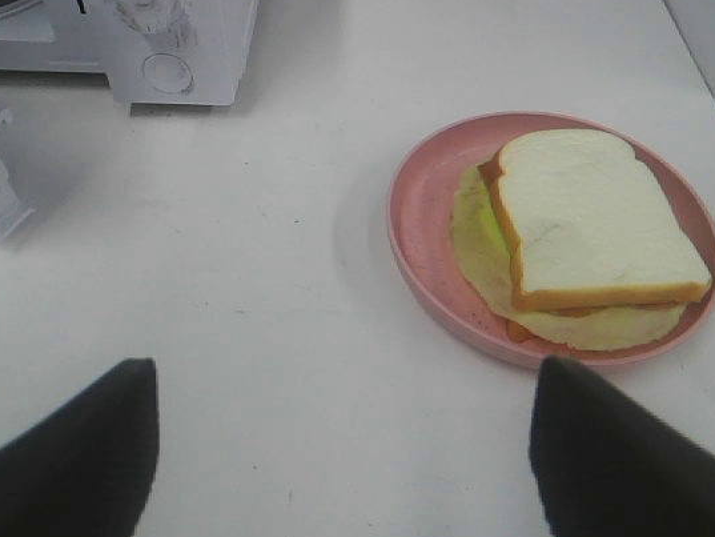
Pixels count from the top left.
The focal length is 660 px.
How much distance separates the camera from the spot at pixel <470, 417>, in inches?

14.9

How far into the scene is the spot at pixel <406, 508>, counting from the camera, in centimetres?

35.0

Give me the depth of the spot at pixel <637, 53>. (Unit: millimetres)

588

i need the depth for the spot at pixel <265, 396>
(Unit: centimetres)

38.4

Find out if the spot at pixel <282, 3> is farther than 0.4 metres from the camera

Yes

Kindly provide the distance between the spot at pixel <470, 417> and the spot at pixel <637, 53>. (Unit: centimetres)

39.0

